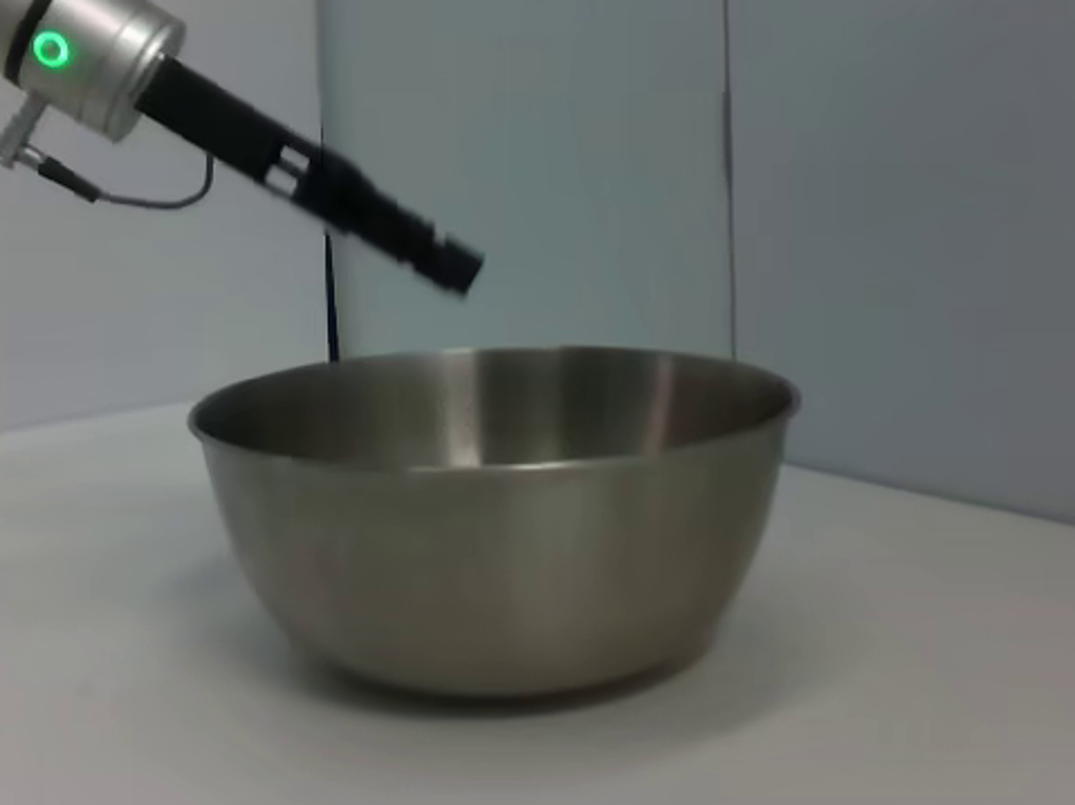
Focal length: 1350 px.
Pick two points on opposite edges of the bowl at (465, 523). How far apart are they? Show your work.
Real span ≈ 17.8 cm
Edges: (227, 529), (766, 517)
Span in the image = √((766 - 227)² + (529 - 517)²) = 539 px
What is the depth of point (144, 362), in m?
0.942
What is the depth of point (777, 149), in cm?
70.5
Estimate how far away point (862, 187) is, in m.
0.668
